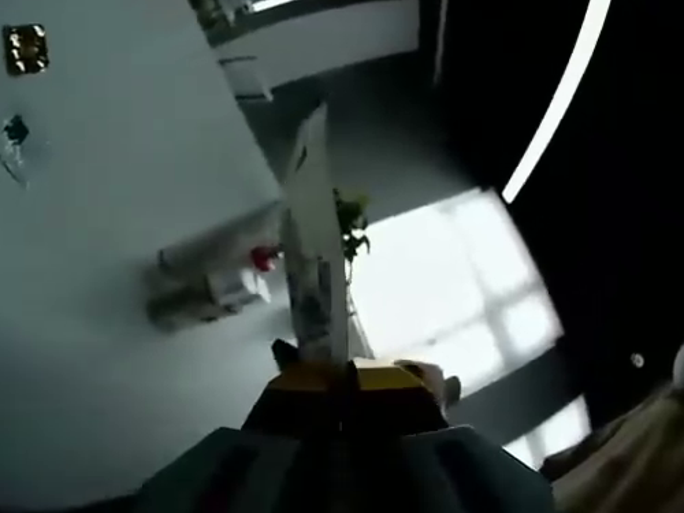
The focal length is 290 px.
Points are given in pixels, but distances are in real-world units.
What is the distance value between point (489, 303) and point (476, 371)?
619 mm

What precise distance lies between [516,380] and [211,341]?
8.681 ft

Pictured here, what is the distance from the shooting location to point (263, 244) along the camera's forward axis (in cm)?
29.7

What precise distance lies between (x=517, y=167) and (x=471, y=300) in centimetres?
122.8

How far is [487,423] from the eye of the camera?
1972mm

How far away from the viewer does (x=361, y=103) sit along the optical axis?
3.01m

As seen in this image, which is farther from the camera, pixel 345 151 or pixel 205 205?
pixel 345 151

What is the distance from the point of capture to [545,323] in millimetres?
2219

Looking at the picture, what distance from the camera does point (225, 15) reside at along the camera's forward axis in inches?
60.88

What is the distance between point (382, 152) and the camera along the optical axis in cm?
283.2

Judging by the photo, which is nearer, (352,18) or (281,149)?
(352,18)

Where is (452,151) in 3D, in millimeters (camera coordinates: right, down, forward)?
(1196, -1115, 2818)

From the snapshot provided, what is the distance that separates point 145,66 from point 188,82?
0.22 m

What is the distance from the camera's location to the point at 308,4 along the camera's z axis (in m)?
1.94

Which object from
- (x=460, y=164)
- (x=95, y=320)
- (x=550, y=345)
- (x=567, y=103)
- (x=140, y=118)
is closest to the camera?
(x=95, y=320)

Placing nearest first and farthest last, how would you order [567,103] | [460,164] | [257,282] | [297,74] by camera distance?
1. [257,282]
2. [567,103]
3. [297,74]
4. [460,164]

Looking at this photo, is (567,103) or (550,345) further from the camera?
(550,345)

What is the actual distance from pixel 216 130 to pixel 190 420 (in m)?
0.71

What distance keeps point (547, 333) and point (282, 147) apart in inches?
129.90

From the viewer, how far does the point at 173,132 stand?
416mm

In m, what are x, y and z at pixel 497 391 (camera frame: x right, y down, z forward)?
(1.351, 1.201, 2.072)

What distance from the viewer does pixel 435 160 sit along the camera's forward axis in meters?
2.79

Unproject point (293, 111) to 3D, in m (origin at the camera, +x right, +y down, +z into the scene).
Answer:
(-0.552, -1.651, 2.988)
